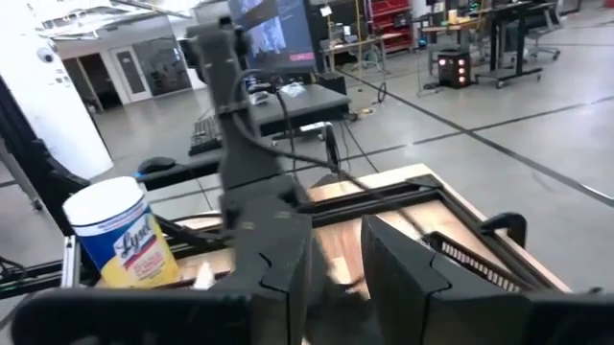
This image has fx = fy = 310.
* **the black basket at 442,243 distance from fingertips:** 0.415 m
